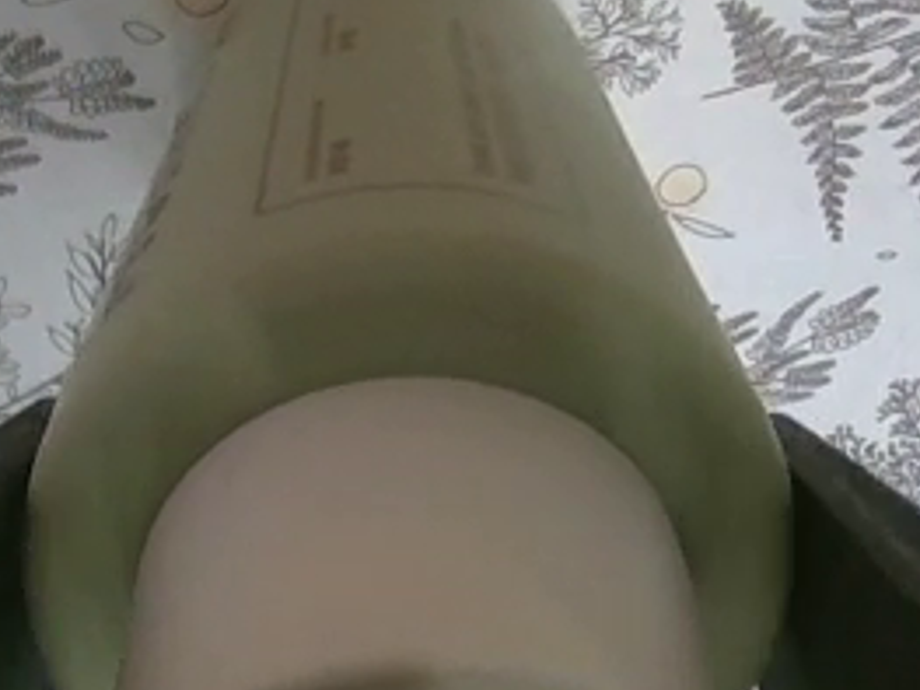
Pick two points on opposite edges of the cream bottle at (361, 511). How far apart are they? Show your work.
Actual span ~ 6.4 cm
Endpoints: (33, 511), (785, 511)
Apparent span = 785 - 33 = 752 px
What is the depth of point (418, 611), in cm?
8.6
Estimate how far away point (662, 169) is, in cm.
23.5
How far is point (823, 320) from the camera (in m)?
0.25
